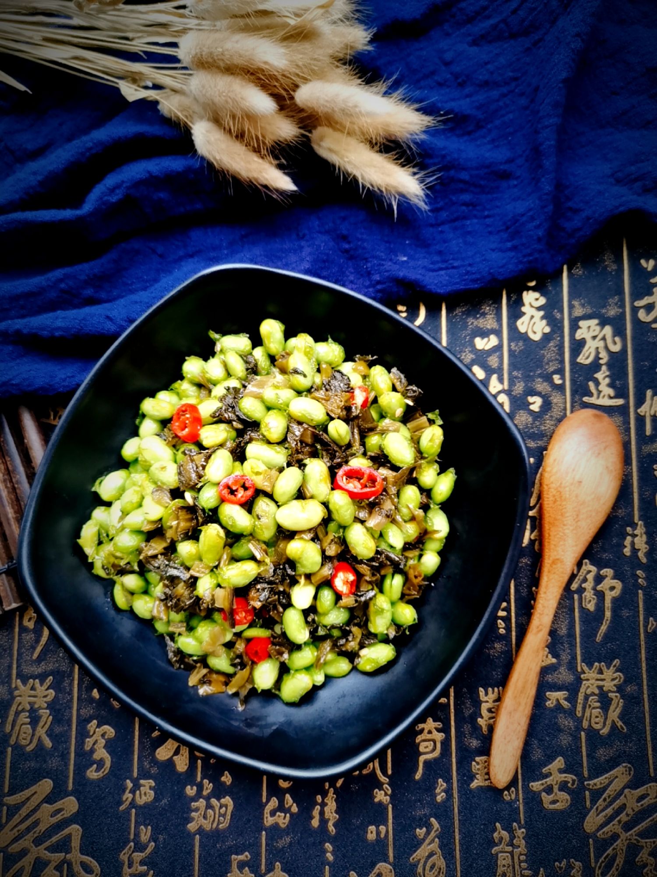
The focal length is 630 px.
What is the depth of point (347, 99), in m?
0.252
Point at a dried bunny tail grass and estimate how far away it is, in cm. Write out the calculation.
Position in the image: (361, 109)
Endpoints: (296, 94), (425, 127)
Size in the image = √((425 - 296)² + (127 - 94)²) = 133 px
Physical size ≈ 5.4 cm
Distance = focal length · physical size / size in the image = 630 · 5.4 / 133 = 25.6 cm
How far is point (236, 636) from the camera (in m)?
0.235
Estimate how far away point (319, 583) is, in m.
0.227
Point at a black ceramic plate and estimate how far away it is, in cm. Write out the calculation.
Position in the image: (337, 700)
Endpoints: (53, 441), (495, 609)
Size in the image = √((495 - 53)² + (609 - 441)²) = 473 px
Physical size ≈ 18.6 cm
Distance = focal length · physical size / size in the image = 630 · 18.6 / 473 = 24.8 cm
